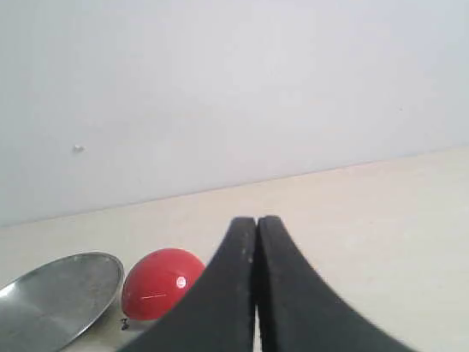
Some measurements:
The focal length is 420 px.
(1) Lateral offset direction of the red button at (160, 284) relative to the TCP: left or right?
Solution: left
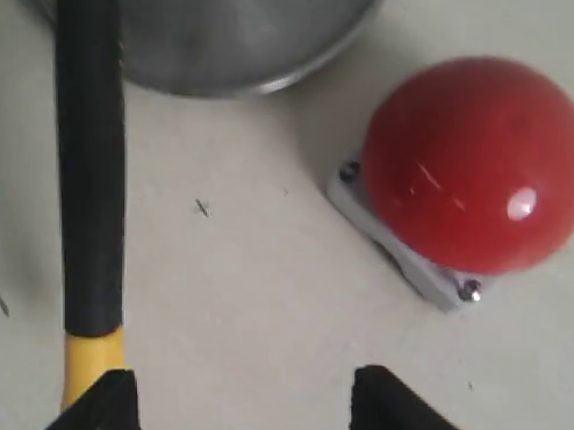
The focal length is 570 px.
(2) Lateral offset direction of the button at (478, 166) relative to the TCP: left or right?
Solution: right
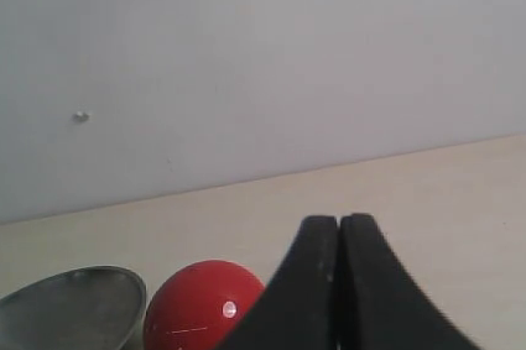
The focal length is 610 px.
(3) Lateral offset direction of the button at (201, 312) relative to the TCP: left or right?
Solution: left
